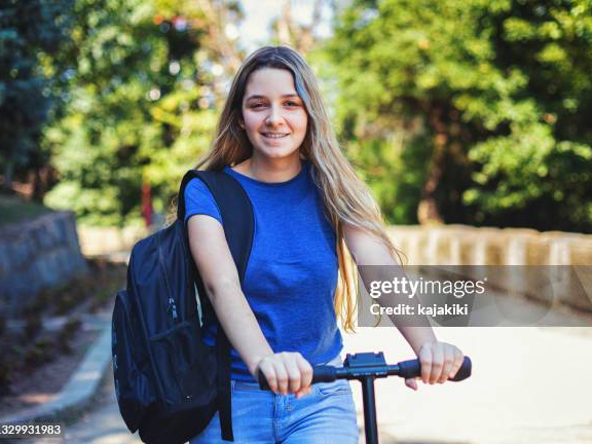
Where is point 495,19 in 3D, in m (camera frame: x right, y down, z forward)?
(4.49, -4.56, 17.71)

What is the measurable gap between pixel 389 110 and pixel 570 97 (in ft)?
36.8

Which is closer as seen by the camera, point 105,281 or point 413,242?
point 105,281

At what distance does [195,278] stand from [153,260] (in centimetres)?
14

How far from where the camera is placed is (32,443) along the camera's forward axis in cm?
501

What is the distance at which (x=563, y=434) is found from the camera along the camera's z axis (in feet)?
16.6

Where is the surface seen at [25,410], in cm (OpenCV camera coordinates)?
(-190, 132, 556)

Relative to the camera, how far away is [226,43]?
96.3 ft

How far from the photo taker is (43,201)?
1436 inches

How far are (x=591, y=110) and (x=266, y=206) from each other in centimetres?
1490

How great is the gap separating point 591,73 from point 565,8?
6.33ft

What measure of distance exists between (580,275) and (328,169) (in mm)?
8499

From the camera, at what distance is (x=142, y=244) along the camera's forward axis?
7.03ft

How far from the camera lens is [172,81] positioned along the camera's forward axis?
30141mm

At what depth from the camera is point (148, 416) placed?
6.65ft

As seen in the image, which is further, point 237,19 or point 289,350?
point 237,19

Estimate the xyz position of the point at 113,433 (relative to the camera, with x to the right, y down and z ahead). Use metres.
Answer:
(-1.24, 1.43, 5.37)

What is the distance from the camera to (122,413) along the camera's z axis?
6.79ft

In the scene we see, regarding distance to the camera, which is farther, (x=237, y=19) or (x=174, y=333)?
(x=237, y=19)

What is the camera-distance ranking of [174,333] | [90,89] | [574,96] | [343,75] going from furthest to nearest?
[343,75], [90,89], [574,96], [174,333]

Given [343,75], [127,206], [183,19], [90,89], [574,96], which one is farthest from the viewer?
[127,206]

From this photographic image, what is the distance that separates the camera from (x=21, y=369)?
687 cm

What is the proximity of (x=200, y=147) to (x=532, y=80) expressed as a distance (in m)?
14.5
